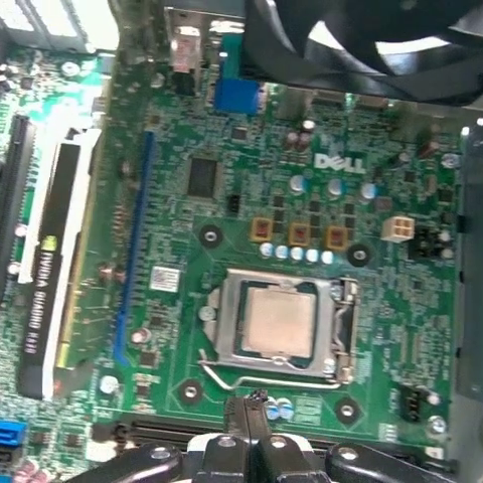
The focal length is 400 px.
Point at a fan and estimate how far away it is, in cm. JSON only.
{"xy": [424, 50], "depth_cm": 14.7}
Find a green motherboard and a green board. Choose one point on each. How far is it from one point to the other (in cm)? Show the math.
Green motherboard: pixel (267, 215), depth ≈ 20.1 cm
Green board: pixel (404, 344), depth ≈ 19.4 cm
Difference across the image ≈ 9.2 cm
Depth difference = 20.1 - 19.4 = 0.7 cm
Total distance = √(difference across the image² + depth difference²) = √(9.2² + 0.7²) = 9.2 cm
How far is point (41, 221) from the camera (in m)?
0.129
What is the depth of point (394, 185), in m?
0.205
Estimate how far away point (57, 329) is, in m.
0.123
